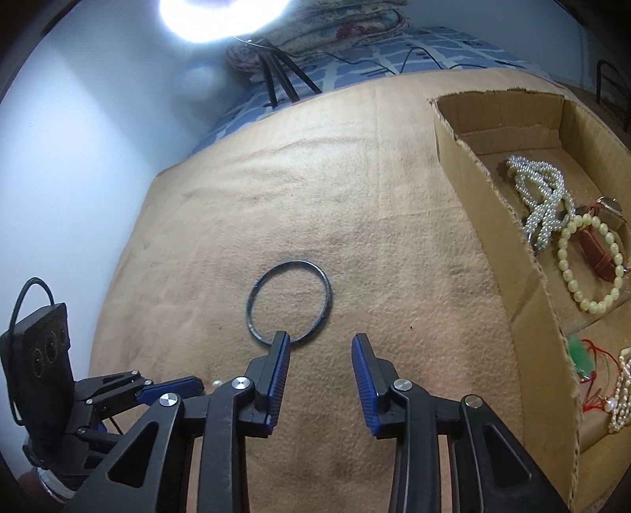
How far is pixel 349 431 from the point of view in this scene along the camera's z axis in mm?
118

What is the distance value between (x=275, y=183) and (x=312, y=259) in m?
0.128

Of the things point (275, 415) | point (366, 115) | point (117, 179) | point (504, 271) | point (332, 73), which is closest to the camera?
point (275, 415)

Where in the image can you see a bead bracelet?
(592, 268)

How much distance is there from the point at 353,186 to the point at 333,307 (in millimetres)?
115

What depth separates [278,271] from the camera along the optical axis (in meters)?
0.197

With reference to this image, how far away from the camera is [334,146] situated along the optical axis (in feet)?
0.830

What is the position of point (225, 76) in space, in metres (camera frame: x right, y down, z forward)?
(-0.382, -0.823, 0.708)

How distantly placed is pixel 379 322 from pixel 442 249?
65 millimetres

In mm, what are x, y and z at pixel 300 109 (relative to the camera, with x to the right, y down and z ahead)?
(-28, -285, 351)

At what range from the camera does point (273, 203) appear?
0.807 feet

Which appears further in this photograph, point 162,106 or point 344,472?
point 162,106

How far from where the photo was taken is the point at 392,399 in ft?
0.242

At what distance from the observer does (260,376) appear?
8.5 cm

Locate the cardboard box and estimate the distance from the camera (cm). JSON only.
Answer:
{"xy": [513, 283], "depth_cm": 8.9}

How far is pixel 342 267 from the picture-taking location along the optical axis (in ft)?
0.569

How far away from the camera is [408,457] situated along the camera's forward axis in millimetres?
45

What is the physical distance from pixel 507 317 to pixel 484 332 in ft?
0.057

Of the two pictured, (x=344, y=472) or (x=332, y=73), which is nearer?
(x=344, y=472)
